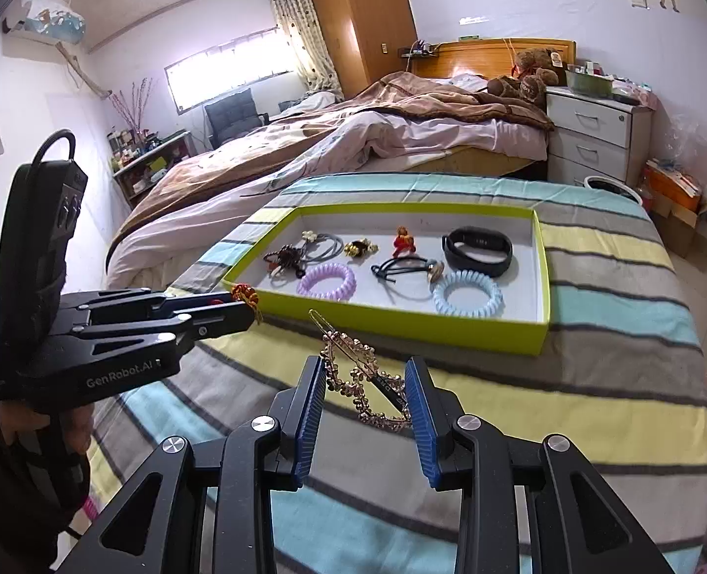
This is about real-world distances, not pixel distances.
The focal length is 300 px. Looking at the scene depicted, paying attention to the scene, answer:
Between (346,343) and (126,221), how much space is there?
3.360 ft

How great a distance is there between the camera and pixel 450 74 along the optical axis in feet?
5.63

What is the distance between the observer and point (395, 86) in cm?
173.7

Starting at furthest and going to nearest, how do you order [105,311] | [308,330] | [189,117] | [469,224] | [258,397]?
[189,117]
[469,224]
[308,330]
[258,397]
[105,311]

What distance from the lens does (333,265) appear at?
11.46 inches

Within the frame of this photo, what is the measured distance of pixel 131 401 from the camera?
0.721 feet

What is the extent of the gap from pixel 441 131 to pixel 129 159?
8.233 ft

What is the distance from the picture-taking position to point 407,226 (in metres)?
0.32

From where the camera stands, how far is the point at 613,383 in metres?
0.14

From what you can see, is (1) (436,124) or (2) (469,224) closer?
(2) (469,224)

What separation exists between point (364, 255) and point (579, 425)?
24.3 cm

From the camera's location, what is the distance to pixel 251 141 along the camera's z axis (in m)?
1.52

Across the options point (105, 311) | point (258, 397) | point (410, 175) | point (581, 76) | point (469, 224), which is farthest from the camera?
point (581, 76)

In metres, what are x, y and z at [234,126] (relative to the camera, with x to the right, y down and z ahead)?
(-1.061, -1.426, 2.280)

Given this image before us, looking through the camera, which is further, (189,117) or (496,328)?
(189,117)

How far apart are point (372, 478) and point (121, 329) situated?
153mm

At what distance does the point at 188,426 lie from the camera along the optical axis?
0.19 meters

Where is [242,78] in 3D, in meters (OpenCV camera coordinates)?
(-1.085, -2.006, 2.275)

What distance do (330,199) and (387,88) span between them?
6.147 ft

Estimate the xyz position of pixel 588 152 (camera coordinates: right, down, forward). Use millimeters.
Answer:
(919, -533, 836)

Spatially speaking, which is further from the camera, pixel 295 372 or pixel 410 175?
pixel 410 175

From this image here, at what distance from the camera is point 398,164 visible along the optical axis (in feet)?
2.86

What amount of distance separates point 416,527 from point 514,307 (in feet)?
0.56
